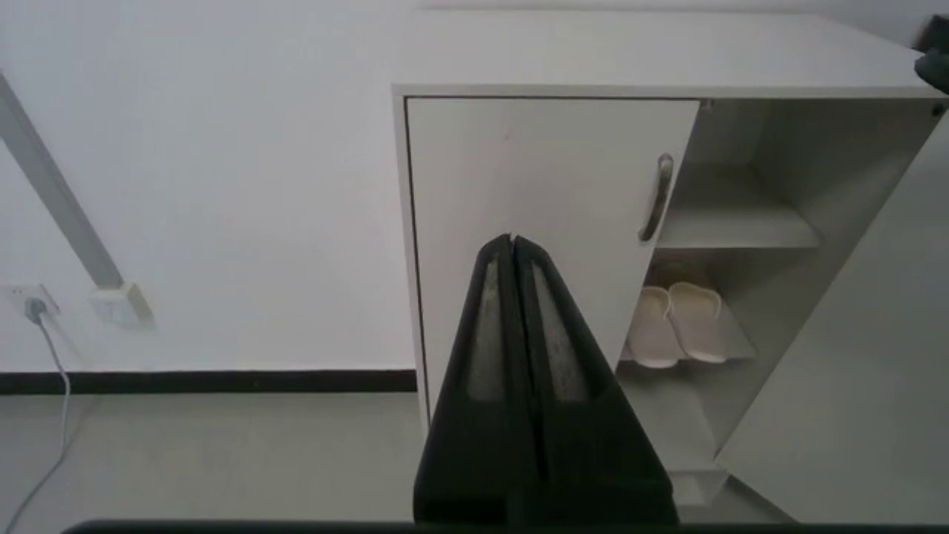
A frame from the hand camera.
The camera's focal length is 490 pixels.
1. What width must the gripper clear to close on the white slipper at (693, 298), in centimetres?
7.8 cm
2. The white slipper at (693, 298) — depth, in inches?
32.6 in
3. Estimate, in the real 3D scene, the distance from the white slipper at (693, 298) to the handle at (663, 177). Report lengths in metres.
0.433 m
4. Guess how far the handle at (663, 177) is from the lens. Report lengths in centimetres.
46.5 cm
